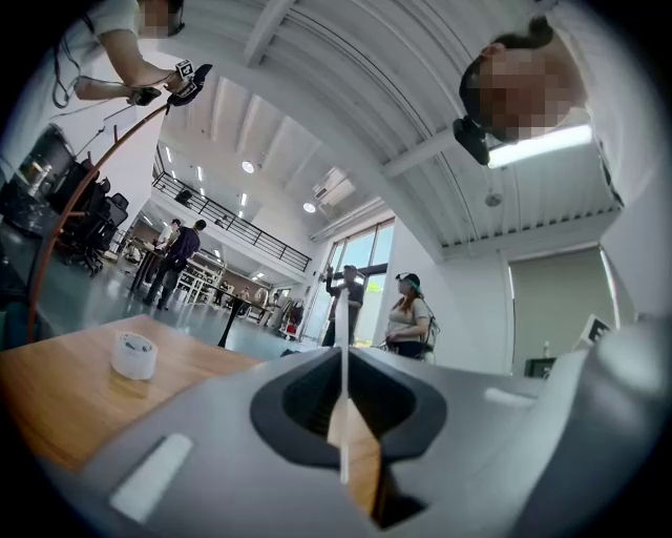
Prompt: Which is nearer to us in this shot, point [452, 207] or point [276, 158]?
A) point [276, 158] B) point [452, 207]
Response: B

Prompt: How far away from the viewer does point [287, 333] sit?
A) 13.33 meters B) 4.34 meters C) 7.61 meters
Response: B

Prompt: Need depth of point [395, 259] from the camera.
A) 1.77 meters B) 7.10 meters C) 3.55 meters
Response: C

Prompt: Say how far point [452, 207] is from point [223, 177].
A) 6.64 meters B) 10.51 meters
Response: A

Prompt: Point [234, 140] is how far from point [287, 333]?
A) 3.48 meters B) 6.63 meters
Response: B

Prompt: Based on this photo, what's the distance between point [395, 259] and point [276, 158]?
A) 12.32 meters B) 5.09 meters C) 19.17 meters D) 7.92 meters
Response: B

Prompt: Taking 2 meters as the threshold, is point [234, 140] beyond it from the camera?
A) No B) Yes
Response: B

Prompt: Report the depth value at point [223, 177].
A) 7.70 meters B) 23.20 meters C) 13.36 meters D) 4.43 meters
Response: D

